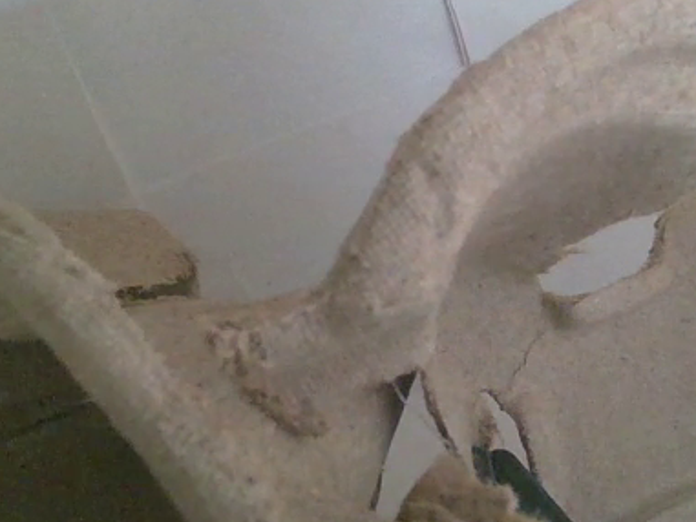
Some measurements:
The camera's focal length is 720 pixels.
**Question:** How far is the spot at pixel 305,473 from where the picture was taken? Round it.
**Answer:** 7 centimeters

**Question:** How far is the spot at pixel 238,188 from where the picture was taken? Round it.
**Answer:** 17 centimeters

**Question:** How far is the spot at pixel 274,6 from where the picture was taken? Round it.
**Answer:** 18 centimeters

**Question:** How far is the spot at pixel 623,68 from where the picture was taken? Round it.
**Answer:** 7 centimeters

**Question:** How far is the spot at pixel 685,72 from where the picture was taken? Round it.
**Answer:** 8 centimeters

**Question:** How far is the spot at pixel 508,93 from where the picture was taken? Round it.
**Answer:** 7 centimeters

